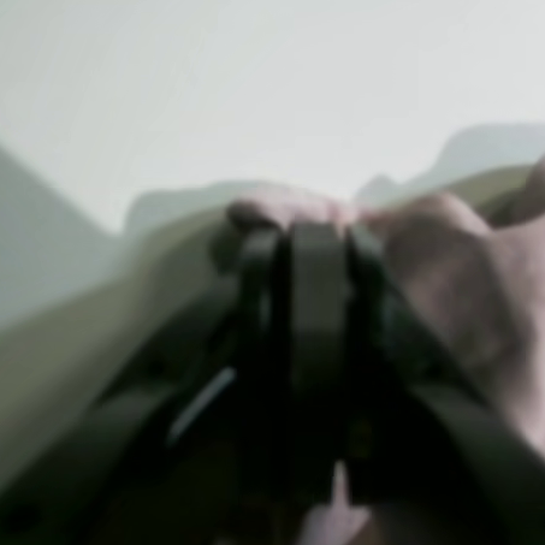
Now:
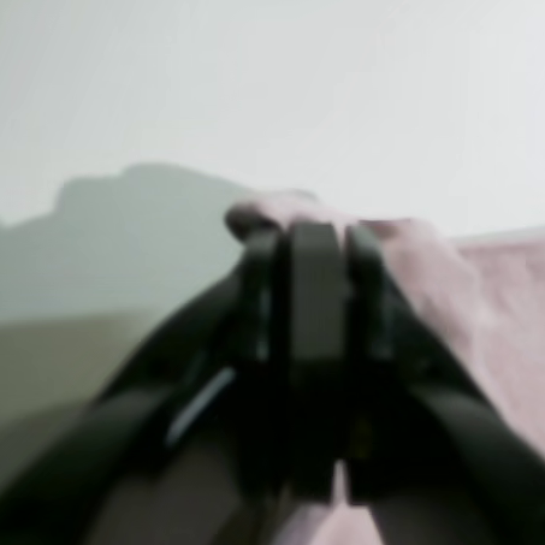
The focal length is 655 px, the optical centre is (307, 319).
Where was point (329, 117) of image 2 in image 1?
out of view
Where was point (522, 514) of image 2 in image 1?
on the gripper
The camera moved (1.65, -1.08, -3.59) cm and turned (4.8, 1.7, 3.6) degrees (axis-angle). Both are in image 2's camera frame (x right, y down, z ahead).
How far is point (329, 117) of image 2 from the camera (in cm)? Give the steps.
In image 1: out of view, so can't triangulate
Estimated depth ~ 17.3 cm
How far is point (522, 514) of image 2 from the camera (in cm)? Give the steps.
In image 1: it moves with the camera, so can't triangulate
Estimated depth ~ 6.5 cm
